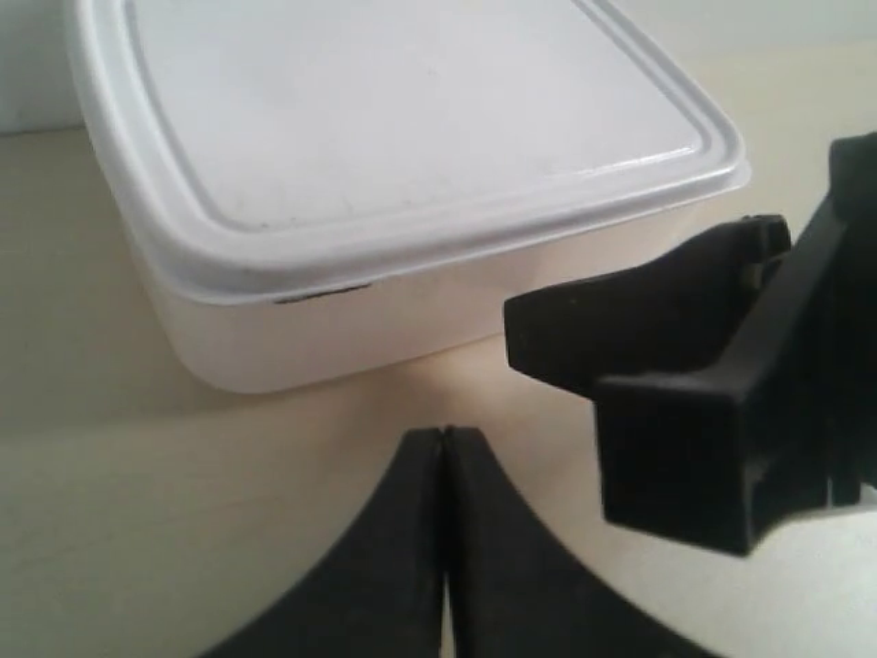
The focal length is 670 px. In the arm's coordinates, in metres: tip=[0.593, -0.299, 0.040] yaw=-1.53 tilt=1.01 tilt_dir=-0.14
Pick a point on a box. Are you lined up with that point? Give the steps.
Box: at (398, 178)
Where the gripper would land if it went straight down: (369, 574)
Gap right in the picture ≈ -0.009 m, after correcting for the viewing angle (in raw pixels, the point is right of the landing spot)
Gap up in the picture ≈ 0.082 m
Picture right, in the arm's axes = (cos(yaw), sin(yaw)) = (cos(-1.53), sin(-1.53)) = (0.041, -0.999)
Picture up, in the arm's axes = (-sin(yaw), cos(yaw)) = (0.999, 0.041)
Move = gap right · picture right + gap up · picture up = -0.009 · (0.041, -0.999) + 0.082 · (0.999, 0.041) = (0.082, 0.012) m
Target = tip + move = (0.593, -0.299) + (0.082, 0.012) = (0.675, -0.287) m
Distance to move = √(0.082² + 0.012²) = 0.083 m
Lined up (within 0.02 m)? 0.083 ≥ 0.02, so no
